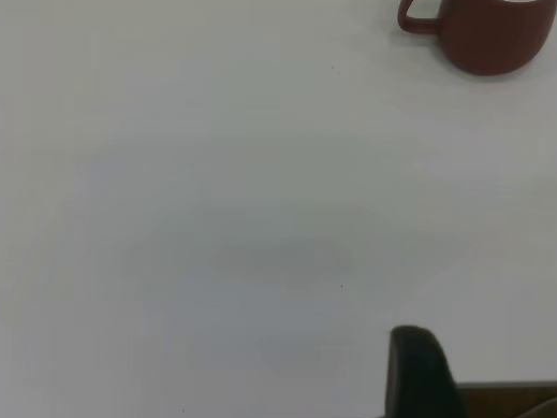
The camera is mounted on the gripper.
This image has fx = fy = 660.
Q: For the log: distance between the surface at (128, 284) and the surface at (5, 260)? Reply in plain English.
A: The segment joining the surface at (128, 284) and the surface at (5, 260) has a length of 0.091 metres.
Q: Estimate the real-world distance between the surface at (232, 343) and the surface at (82, 271). Reply in plain English.
A: From the surface at (232, 343) to the surface at (82, 271) it is 0.120 metres.
Q: For this photo, is the surface at (299, 78) or the surface at (185, 334) closer to the camera? Reply in plain English.
A: Between the surface at (299, 78) and the surface at (185, 334), the one more in the foreground is the surface at (185, 334).
Q: Judge whether the surface at (128, 284) lies more than 0.6 metres away from the camera. Yes or no?
A: no
